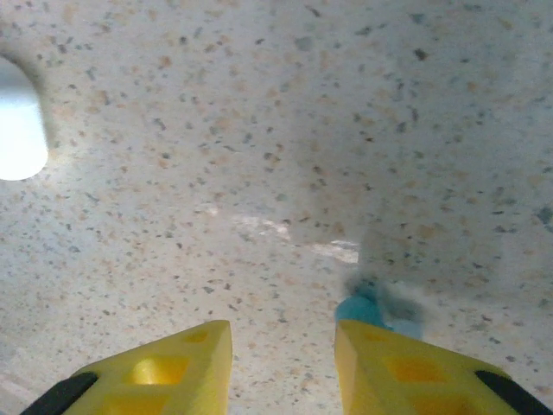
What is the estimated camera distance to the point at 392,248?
3.86 inches

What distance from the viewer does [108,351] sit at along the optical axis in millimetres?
184

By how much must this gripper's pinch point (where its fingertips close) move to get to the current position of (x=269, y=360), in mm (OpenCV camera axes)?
(-5, 27, 45)

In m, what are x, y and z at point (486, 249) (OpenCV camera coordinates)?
(0.055, 0.010, 0.088)

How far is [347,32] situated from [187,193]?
0.232 ft

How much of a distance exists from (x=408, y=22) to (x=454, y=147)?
31 millimetres

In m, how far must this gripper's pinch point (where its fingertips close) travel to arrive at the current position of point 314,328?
0.032

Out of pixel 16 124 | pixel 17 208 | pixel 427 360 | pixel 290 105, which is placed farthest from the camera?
pixel 17 208

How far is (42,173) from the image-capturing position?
0.462 ft

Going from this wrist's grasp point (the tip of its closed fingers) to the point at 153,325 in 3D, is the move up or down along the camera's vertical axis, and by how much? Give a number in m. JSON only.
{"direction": "down", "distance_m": 0.019}

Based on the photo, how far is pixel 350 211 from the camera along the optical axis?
0.098m

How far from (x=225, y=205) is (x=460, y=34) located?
0.079 m

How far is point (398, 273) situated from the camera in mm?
101

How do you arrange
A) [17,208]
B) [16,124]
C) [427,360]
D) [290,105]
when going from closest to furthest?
[427,360], [290,105], [16,124], [17,208]

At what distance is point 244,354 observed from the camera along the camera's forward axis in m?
0.143

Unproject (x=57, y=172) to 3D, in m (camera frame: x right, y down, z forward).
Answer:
(-0.090, -0.016, 0.137)

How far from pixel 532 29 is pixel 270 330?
0.385ft

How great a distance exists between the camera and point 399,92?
8.0cm

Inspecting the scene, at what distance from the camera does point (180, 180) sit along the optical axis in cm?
11.6

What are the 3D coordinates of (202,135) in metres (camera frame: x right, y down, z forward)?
(-0.023, -0.023, 0.105)

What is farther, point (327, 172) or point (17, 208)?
point (17, 208)

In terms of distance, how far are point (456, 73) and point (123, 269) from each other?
14.2cm

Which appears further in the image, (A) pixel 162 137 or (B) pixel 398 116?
(A) pixel 162 137

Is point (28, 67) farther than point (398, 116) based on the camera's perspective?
Yes

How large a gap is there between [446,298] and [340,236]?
36mm

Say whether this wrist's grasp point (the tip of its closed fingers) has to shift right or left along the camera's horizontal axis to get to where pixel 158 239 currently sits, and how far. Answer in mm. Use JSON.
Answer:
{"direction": "left", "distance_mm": 48}

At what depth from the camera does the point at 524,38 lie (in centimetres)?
6.8
